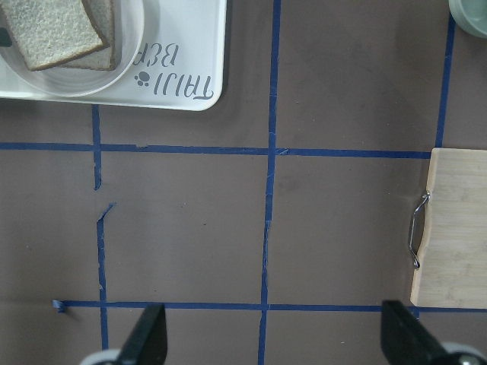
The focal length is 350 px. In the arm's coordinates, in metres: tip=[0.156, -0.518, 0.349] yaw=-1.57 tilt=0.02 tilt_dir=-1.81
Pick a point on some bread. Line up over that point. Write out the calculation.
Bread: at (55, 32)
Going straight down, the gripper lands at: (249, 194)
Gap right in the picture ≈ -0.235 m
Gap up in the picture ≈ 0.217 m
Picture right, in the arm's axes = (cos(yaw), sin(yaw)) = (cos(-1.57), sin(-1.57)) = (0.001, -1.000)
Picture up, in the arm's axes = (-sin(yaw), cos(yaw)) = (1.000, 0.001)
Move = gap right · picture right + gap up · picture up = -0.235 · (0.001, -1.000) + 0.217 · (1.000, 0.001) = (0.217, 0.235) m
Target = tip + move = (0.156, -0.518) + (0.217, 0.235) = (0.373, -0.283) m
Distance to move = √(0.217² + 0.235²) = 0.320 m
Lined up already (within 0.02 m)? 0.320 ≥ 0.02, so no
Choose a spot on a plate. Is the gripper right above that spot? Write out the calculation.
Plate: at (68, 83)
Going straight down, the gripper lands at: (249, 194)
Gap right in the picture ≈ -0.241 m
Gap up in the picture ≈ 0.161 m
Picture right, in the arm's axes = (cos(yaw), sin(yaw)) = (cos(-1.57), sin(-1.57)) = (0.001, -1.000)
Picture up, in the arm's axes = (-sin(yaw), cos(yaw)) = (1.000, 0.001)
Move = gap right · picture right + gap up · picture up = -0.241 · (0.001, -1.000) + 0.161 · (1.000, 0.001) = (0.161, 0.241) m
Target = tip + move = (0.156, -0.518) + (0.161, 0.241) = (0.317, -0.277) m
Distance to move = √(0.161² + 0.241²) = 0.290 m
Lined up (within 0.02 m)? 0.290 ≥ 0.02, so no
